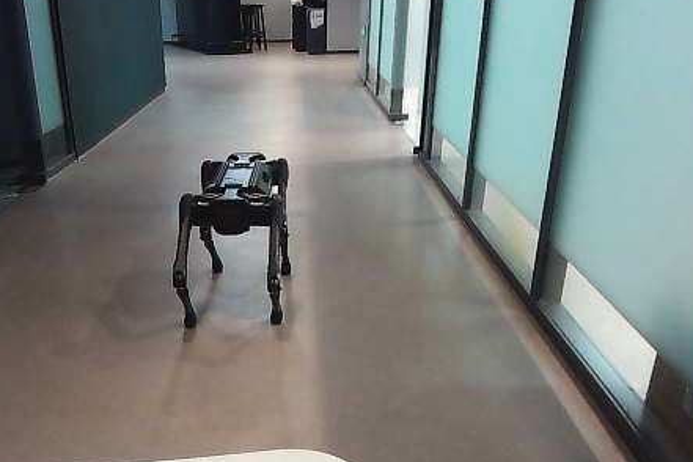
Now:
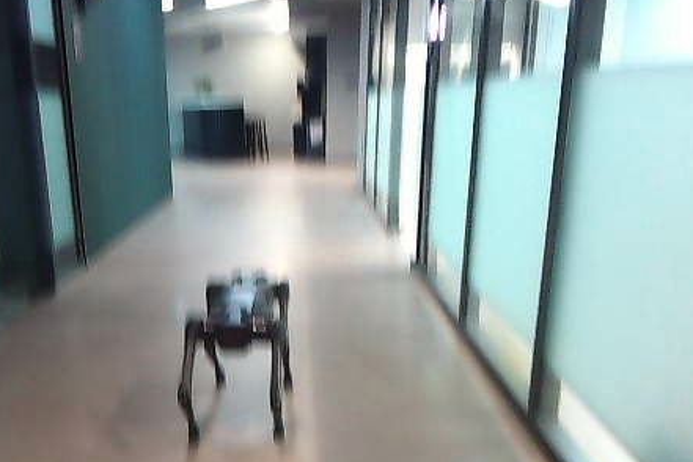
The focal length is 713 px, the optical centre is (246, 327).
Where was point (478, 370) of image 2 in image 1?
[481, 257]
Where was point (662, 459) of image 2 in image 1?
[669, 335]
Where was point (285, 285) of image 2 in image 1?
[283, 161]
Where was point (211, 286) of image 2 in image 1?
[206, 164]
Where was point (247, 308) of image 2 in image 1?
[243, 184]
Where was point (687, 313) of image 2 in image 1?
out of view
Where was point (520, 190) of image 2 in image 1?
[535, 62]
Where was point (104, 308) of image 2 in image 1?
[96, 199]
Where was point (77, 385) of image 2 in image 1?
[71, 274]
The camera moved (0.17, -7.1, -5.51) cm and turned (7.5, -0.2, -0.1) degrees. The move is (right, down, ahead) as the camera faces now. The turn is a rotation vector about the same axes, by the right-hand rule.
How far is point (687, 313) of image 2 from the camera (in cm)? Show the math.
Same point in image 1: out of view, so can't triangulate
Estimated depth ≈ 139.0 cm
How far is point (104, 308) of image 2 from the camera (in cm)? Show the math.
Same point in image 1: (96, 199)
Lens distortion: small
Corrected for the turn = (96, 199) rotated by (-7.5, 0.2, 0.1) degrees = (101, 293)
Shift in y = 293 - 308 = -15 px
Pixels from centre = 293 - 327 = -34 px
Depth = (focal length × move down - pixels from centre × move ahead) / shift = (713 × (-7.1) - (-34) × (-5.51)) / (-15) = (-5062.3 - 187.34) / (-15) = -5249.64 / (-15) = 350.0 cm
